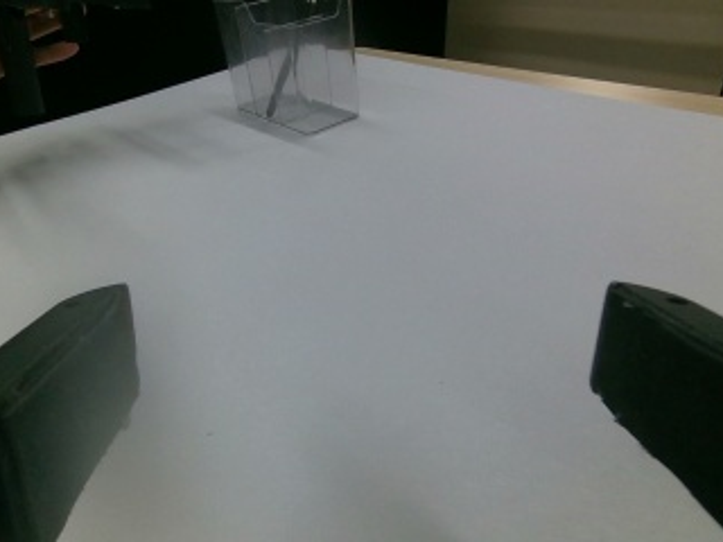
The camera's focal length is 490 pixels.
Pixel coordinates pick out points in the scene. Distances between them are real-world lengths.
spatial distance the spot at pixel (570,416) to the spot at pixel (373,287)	4.0 inches.
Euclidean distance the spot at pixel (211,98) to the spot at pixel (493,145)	12.9 inches.
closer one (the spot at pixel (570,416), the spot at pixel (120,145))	The spot at pixel (570,416).
